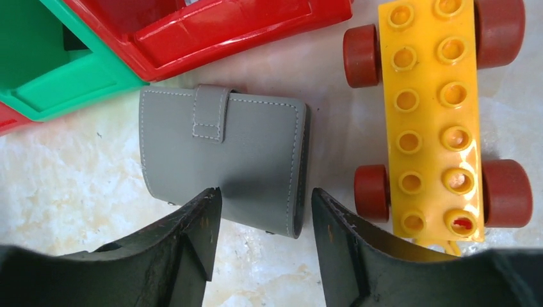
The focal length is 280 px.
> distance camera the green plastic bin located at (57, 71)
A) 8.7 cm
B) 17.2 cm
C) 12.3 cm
B
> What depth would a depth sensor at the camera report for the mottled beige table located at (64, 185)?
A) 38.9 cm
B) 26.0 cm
B
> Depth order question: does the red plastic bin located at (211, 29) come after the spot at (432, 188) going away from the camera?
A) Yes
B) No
A
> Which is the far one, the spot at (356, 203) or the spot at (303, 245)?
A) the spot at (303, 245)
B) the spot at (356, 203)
A
